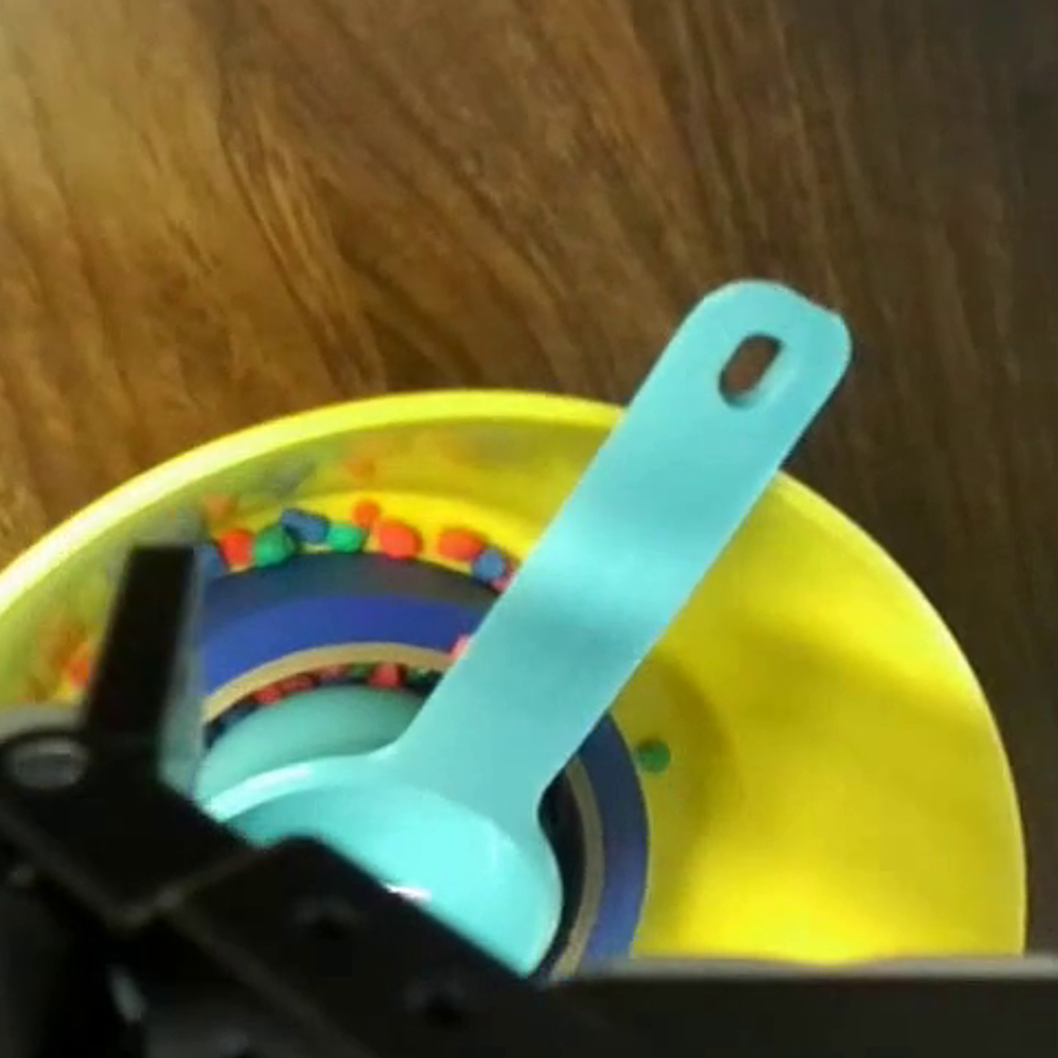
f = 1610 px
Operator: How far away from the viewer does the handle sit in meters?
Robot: 0.206 m
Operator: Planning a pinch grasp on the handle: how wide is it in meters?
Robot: 0.021 m
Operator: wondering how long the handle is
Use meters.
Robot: 0.085 m
